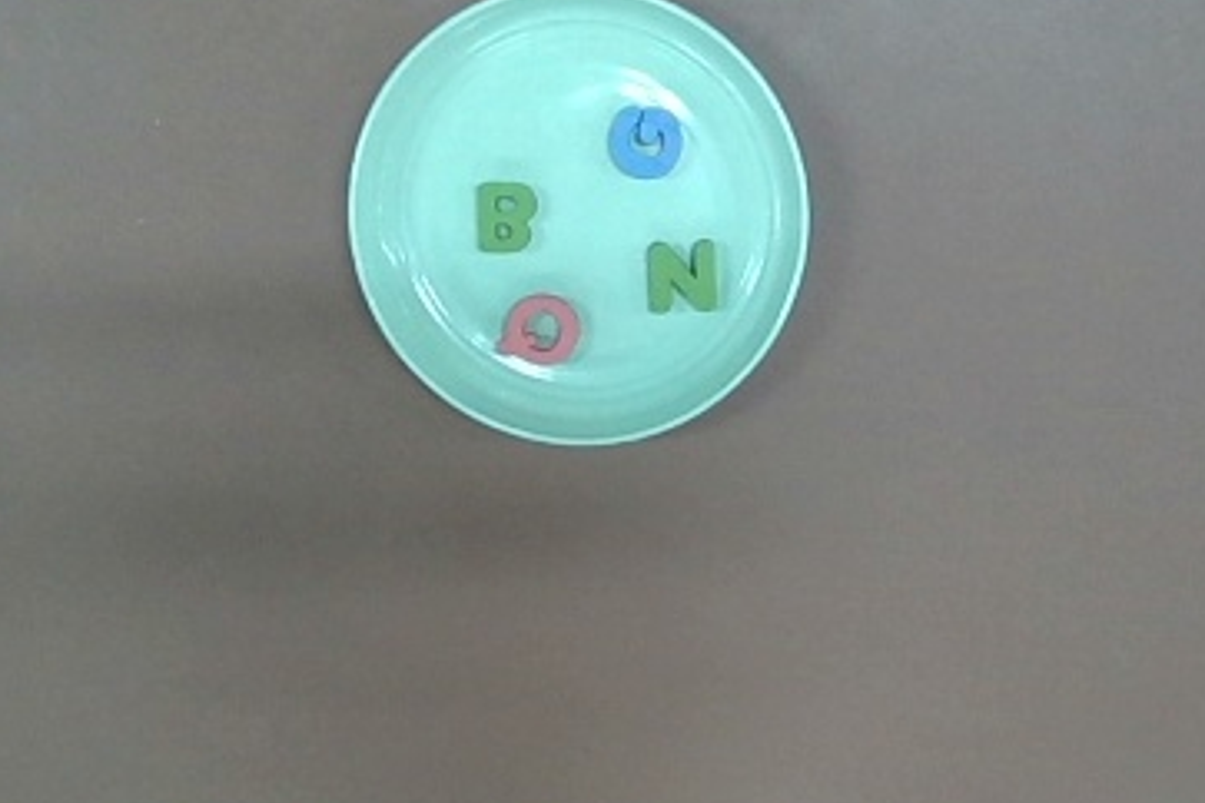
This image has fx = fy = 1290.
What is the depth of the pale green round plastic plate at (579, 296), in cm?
55.8
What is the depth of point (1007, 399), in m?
0.60
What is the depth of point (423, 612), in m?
0.62
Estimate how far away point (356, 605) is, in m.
0.62
